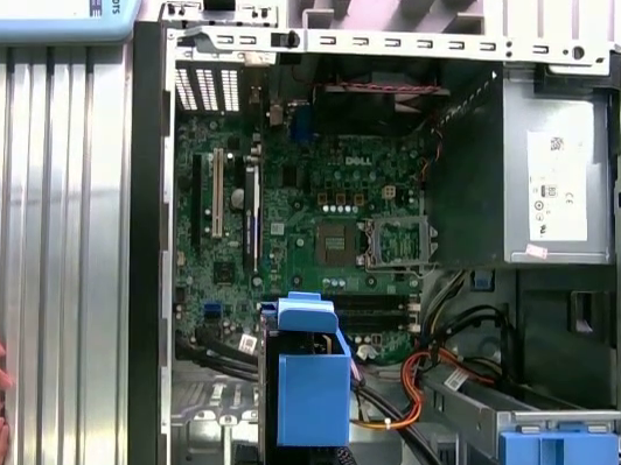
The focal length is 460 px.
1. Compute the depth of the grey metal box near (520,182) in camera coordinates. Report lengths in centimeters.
Estimated at 32.6cm.
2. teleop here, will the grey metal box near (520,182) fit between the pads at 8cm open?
Nope
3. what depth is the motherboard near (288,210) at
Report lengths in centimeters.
It's about 45.9cm away.
